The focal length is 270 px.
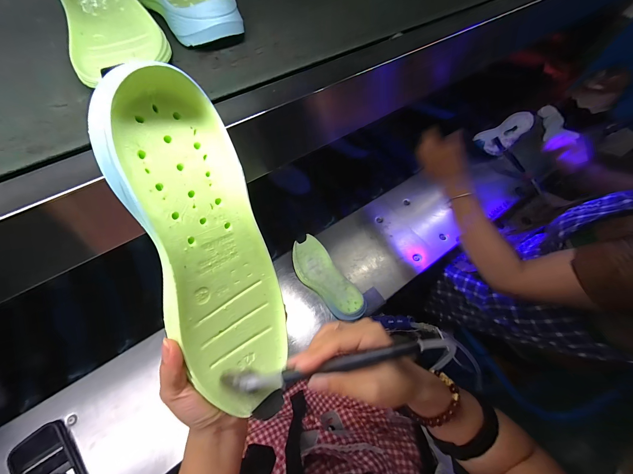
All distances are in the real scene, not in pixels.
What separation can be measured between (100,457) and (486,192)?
1.13 m

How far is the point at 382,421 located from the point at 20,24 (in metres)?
0.81

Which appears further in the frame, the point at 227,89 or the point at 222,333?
the point at 227,89

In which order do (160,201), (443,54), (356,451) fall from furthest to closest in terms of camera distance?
1. (443,54)
2. (356,451)
3. (160,201)

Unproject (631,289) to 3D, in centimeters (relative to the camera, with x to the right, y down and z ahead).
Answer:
(49.9, 8.3, 42.1)

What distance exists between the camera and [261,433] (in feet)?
1.66

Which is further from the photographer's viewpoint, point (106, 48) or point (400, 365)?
point (106, 48)

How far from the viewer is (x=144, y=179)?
0.627 ft

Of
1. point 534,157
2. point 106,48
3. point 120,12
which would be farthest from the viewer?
point 534,157

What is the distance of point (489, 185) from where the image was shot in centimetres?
83.2

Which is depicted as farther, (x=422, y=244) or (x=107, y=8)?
(x=422, y=244)

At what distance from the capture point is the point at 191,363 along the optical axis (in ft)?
0.70

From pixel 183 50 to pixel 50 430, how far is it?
0.68 m

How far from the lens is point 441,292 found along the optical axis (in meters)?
0.83

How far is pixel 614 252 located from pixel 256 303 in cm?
55.5

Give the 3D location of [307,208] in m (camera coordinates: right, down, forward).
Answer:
(-0.027, -0.082, 0.775)

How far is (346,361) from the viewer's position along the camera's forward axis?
227mm

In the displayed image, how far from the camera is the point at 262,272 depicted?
0.27 m

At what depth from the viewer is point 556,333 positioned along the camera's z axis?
579 millimetres

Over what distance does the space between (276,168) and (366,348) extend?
59.3 centimetres

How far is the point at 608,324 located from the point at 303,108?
78.8 centimetres

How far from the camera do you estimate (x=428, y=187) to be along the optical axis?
0.76 metres

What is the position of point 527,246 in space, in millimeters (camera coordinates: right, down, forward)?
(583, 27, 736)
